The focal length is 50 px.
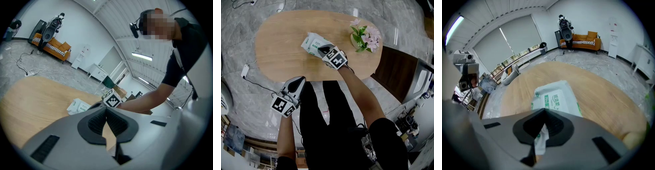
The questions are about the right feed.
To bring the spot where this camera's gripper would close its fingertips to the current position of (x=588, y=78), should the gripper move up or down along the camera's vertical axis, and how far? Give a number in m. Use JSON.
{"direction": "up", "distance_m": 0.081}

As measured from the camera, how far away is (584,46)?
1257mm

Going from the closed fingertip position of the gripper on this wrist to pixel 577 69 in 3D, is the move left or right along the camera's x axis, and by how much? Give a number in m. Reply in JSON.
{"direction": "right", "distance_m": 0.179}

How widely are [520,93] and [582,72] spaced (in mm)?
358

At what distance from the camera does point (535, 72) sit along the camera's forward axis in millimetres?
380

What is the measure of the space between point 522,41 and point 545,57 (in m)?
1.605

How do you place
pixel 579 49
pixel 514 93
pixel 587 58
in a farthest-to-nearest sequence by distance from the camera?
pixel 579 49 → pixel 587 58 → pixel 514 93

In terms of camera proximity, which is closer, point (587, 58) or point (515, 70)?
point (587, 58)

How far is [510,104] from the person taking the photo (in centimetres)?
24.8

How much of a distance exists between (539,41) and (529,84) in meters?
3.375

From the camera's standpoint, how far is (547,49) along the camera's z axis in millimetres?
2774

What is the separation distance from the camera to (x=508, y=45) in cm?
178.7

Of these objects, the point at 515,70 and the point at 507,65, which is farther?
the point at 507,65

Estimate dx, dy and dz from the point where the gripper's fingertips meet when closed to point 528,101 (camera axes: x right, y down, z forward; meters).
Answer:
(-0.074, 0.024, 0.115)

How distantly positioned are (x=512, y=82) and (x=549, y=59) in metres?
1.752

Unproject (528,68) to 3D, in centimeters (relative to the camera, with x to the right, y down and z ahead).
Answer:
(-56.1, -52.7, 154.4)

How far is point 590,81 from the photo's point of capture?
0.163m

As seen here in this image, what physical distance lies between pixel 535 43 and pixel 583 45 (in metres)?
2.461

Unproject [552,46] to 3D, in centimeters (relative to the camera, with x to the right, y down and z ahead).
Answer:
(50.9, -251.1, 280.9)

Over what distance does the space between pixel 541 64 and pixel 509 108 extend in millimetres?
413

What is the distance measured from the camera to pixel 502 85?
71.45 inches

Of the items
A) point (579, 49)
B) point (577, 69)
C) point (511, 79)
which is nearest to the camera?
point (577, 69)

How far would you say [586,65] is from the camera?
0.900 m

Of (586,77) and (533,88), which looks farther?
(533,88)

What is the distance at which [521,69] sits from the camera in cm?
149.4

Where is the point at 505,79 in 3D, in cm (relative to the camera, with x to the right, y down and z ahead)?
(-136.2, -17.9, 146.3)

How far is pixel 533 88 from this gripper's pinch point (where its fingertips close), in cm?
17.2
